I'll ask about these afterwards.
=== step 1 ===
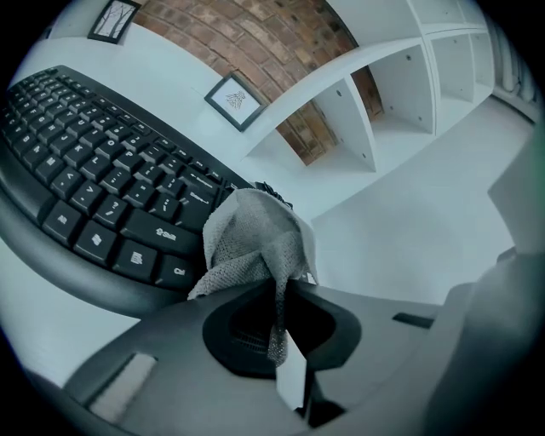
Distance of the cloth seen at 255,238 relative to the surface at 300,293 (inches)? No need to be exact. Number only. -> 2
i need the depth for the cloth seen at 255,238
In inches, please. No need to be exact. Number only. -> 4
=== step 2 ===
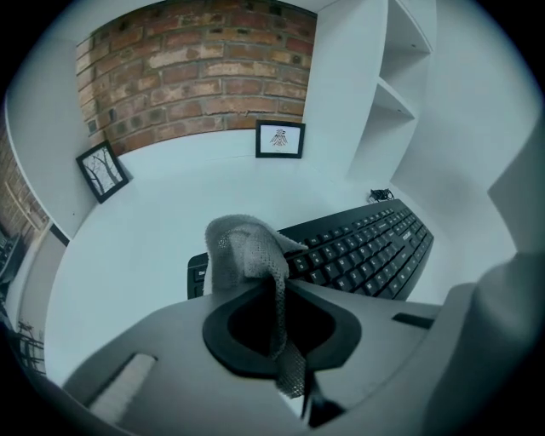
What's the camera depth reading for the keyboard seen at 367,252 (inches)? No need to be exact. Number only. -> 6
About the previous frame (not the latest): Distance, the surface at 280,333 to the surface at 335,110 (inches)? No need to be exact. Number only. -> 18
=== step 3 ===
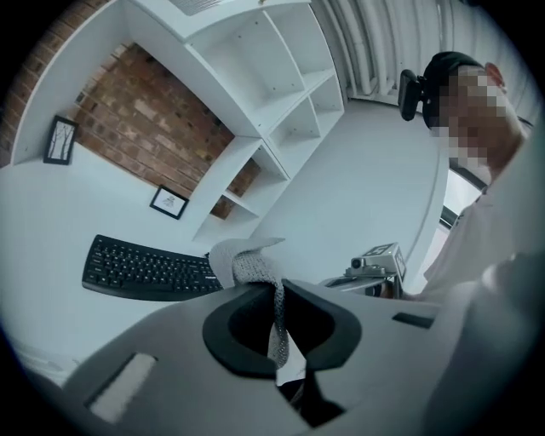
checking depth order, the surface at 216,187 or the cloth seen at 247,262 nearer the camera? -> cloth seen at 247,262
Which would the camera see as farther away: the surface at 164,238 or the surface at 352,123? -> surface at 352,123
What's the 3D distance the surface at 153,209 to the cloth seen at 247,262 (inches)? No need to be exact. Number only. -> 25
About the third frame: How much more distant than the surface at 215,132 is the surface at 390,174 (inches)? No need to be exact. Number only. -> 6
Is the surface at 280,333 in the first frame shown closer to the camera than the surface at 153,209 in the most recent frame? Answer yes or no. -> yes
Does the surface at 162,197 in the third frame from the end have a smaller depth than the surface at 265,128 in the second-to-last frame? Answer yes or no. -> yes
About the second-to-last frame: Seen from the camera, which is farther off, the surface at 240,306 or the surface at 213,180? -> surface at 213,180
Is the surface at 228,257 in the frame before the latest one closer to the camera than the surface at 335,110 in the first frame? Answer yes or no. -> yes
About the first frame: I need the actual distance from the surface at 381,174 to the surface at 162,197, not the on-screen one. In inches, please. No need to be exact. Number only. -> 18
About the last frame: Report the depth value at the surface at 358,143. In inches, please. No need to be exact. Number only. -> 35
